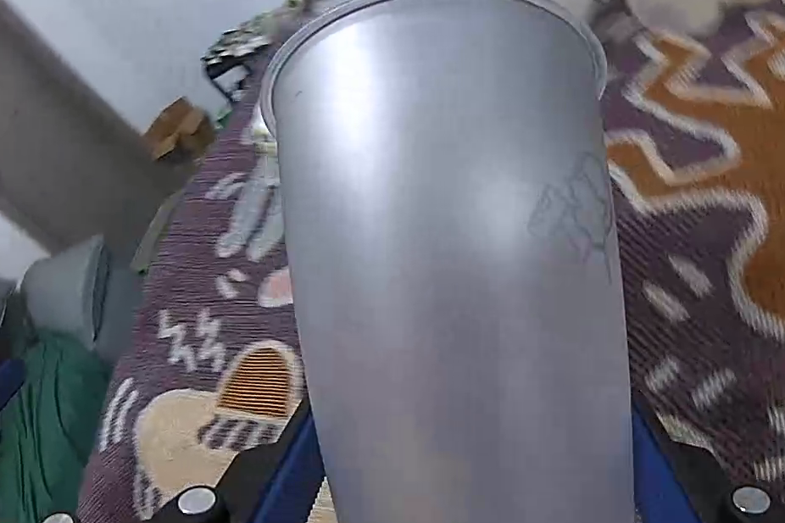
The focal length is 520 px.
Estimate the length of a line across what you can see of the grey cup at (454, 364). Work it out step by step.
Physical size ≈ 6.5 cm
Edges: (308, 391), (625, 334)
Size in pixels = √((625 − 308)² + (391 − 334)²) = 322 px
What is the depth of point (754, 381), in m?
0.155
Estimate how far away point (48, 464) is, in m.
0.998
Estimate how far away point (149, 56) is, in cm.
204.9
